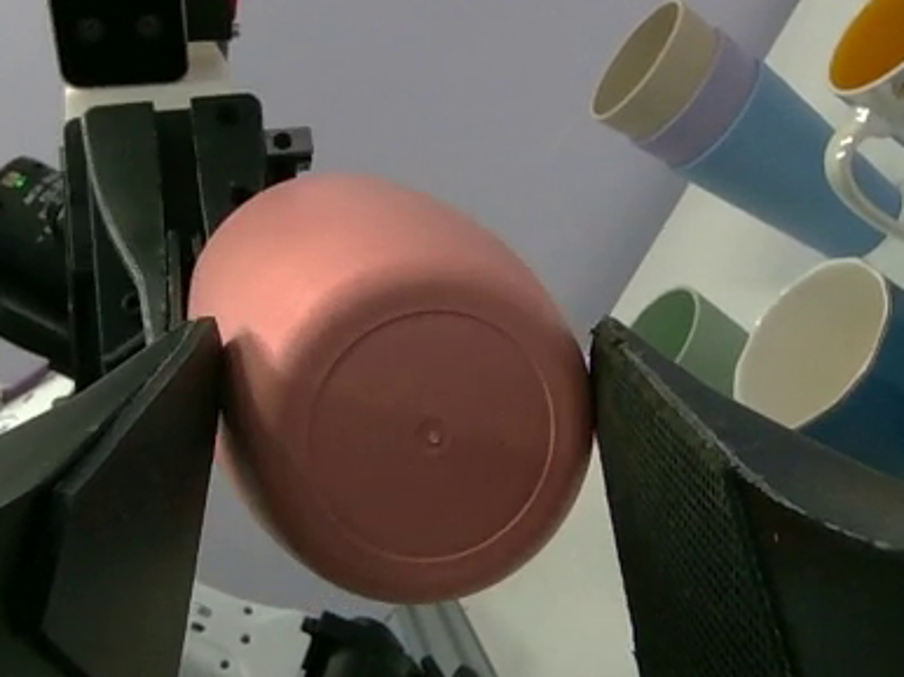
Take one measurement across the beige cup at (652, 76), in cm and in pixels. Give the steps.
Actual span ≈ 8.0 cm
Edges: (612, 128), (699, 18)
Apparent span = √((699 - 612)² + (128 - 18)²) = 140 px
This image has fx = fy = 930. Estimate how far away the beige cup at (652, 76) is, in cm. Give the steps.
Depth = focal length × actual span / apparent span = 930 × 8.0 / 140 = 53.1 cm
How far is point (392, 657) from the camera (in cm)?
56.9
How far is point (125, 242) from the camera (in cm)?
25.3
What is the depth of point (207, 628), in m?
0.544
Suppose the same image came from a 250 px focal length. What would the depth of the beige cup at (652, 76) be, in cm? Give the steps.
Depth = focal length × actual span / apparent span = 250 × 8.0 / 140 = 14.3 cm
